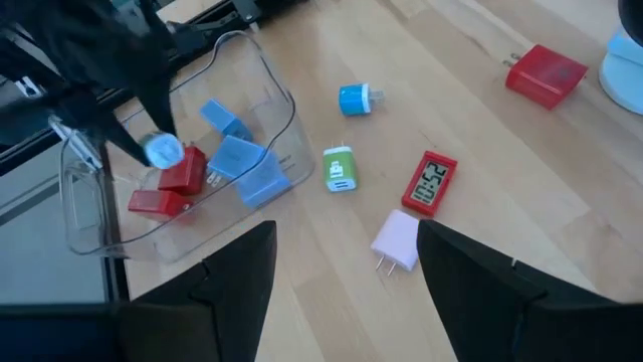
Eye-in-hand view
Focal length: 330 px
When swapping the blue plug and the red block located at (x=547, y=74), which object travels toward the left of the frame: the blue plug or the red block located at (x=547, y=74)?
the red block
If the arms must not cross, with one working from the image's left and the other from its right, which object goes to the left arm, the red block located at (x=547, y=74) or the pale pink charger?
the pale pink charger
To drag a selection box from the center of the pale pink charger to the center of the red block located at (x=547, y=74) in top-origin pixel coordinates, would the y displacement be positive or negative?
negative
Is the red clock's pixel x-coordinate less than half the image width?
no
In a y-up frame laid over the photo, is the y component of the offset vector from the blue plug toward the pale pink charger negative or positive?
negative
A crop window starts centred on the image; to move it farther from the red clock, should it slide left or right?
left
